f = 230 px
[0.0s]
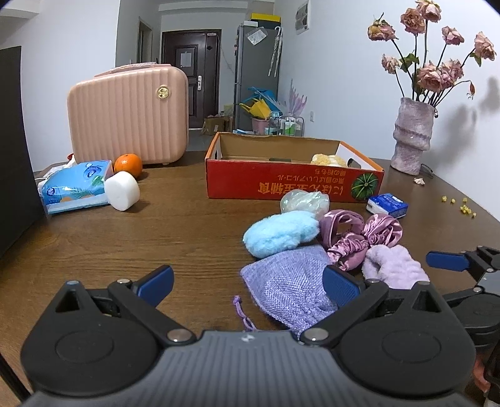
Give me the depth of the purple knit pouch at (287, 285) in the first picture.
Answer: 177 millimeters
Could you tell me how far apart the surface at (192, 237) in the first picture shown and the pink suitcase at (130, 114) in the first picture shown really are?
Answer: 342 millimeters
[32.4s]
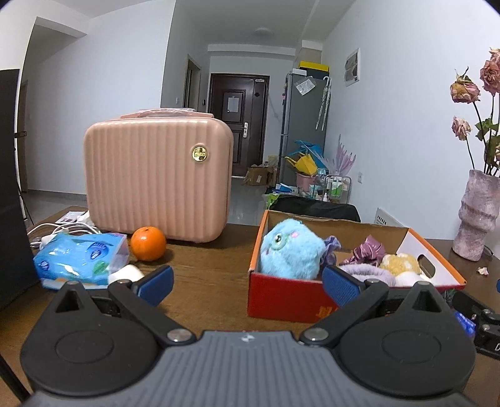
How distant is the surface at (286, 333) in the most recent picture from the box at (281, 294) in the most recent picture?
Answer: 205 millimeters
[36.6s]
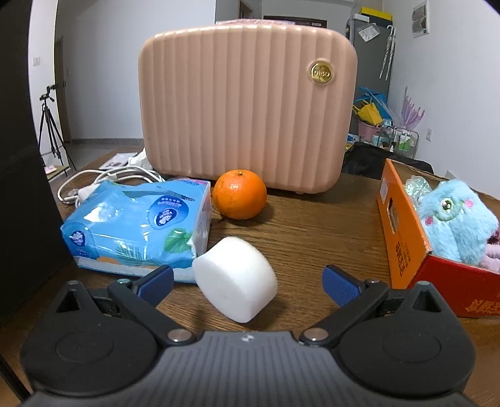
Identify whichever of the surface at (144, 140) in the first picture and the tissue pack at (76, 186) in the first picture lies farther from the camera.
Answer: the surface at (144, 140) in the first picture
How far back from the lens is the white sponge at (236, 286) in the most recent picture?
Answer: 143 millimeters
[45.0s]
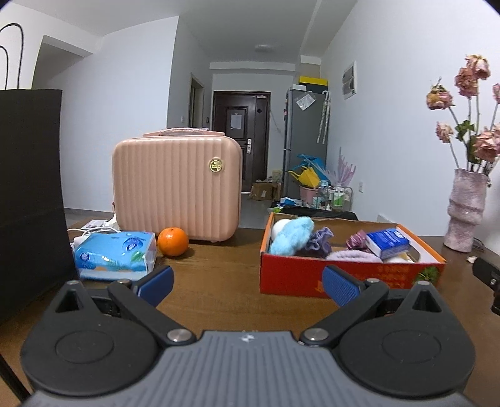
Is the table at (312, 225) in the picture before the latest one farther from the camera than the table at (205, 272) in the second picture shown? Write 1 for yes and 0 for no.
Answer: 0
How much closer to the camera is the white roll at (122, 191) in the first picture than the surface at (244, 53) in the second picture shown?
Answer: 3524 millimeters
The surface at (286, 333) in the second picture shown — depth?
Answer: 60 millimeters
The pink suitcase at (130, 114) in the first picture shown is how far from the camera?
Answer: 441 millimeters
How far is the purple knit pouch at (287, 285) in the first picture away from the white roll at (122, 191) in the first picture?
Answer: 286 millimeters
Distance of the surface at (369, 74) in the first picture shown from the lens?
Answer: 1021 millimeters
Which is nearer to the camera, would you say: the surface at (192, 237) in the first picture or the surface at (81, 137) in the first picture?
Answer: the surface at (192, 237) in the first picture
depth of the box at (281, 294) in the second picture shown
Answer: 254 millimeters
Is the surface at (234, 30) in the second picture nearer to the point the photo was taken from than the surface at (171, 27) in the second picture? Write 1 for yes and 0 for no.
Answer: 0
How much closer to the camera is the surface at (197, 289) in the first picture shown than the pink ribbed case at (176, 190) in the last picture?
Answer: 255 millimeters
